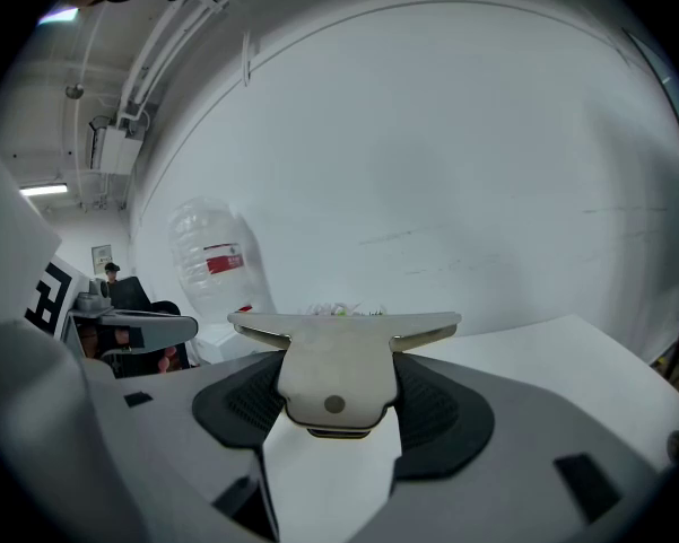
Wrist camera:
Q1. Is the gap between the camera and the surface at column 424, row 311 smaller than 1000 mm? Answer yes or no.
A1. Yes.

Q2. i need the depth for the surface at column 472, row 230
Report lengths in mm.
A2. Around 395 mm.

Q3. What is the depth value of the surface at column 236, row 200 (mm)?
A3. Its depth is about 697 mm.

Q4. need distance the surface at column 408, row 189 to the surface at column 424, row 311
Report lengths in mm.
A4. The distance is about 366 mm.

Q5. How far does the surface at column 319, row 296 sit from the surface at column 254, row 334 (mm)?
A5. roughly 513 mm

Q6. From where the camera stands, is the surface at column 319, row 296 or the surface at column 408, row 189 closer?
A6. Looks like the surface at column 408, row 189.

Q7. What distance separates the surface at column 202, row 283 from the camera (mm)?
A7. It's roughly 521 mm from the lens.

